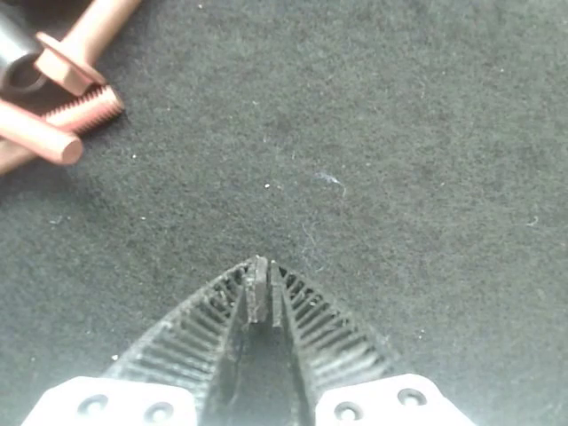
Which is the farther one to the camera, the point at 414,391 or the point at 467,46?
the point at 467,46

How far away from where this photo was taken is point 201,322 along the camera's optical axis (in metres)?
0.10

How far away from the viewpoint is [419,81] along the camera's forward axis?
0.428 ft

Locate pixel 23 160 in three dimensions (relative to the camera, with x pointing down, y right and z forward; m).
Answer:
(-0.015, -0.083, 0.131)

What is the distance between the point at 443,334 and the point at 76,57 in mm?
143

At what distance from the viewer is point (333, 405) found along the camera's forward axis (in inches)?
2.79

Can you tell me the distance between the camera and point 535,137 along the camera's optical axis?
0.13m

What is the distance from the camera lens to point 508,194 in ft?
0.42

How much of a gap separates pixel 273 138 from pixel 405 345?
7.9cm

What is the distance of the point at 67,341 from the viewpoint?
0.13 meters

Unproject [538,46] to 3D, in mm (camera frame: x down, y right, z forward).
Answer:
(-51, 83, 129)

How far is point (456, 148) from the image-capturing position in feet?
0.42

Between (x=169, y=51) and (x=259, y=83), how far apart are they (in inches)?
1.26

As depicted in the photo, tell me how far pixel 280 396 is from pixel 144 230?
0.07m

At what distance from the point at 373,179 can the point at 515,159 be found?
0.04m

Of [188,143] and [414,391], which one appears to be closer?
[414,391]

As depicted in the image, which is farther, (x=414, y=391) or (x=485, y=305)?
(x=485, y=305)

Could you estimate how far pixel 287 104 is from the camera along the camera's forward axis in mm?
132

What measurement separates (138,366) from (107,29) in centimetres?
10.2

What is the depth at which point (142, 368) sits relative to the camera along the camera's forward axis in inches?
3.25

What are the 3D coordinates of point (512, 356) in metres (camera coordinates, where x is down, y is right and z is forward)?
(0.047, 0.073, 0.126)
